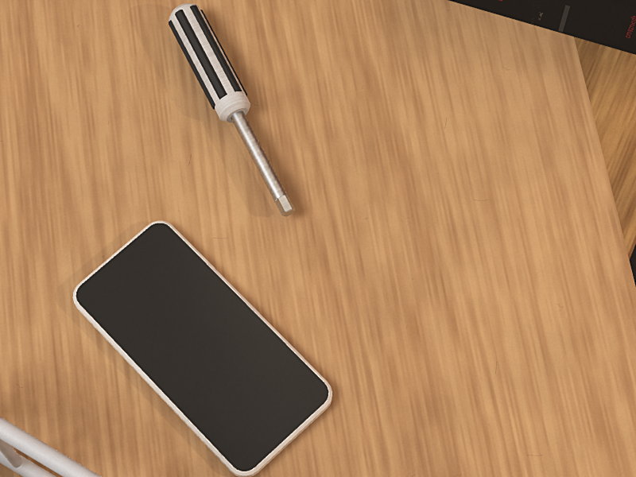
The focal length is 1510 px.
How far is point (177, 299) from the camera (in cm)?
85.3
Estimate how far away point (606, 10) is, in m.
0.89
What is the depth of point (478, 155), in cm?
89.4
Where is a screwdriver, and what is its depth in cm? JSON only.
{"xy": [223, 89], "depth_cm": 88.8}
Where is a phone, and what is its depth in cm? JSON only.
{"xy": [203, 348], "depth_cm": 84.2}
